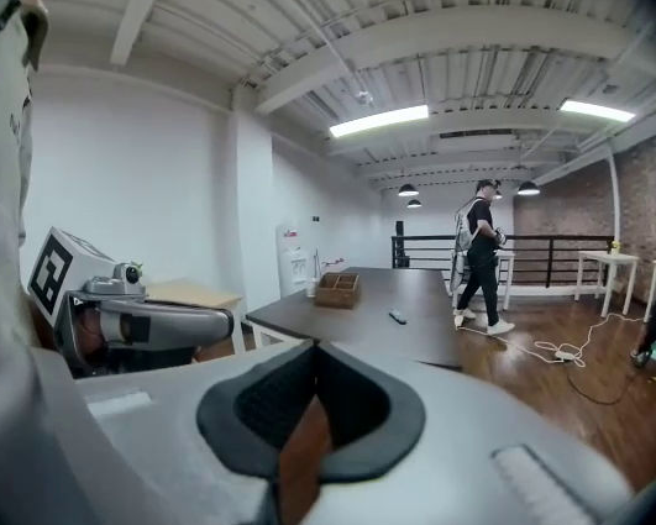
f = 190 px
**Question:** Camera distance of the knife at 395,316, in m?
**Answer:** About 0.699 m.

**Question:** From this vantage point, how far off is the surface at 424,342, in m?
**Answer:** Looks like 0.525 m.

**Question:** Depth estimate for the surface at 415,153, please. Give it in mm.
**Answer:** Roughly 3888 mm from the viewpoint.

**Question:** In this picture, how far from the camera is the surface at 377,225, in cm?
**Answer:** Approximately 592.7 cm.

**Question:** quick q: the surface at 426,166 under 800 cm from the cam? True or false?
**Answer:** True.

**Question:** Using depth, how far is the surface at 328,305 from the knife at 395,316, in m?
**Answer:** I'd say 0.305 m.

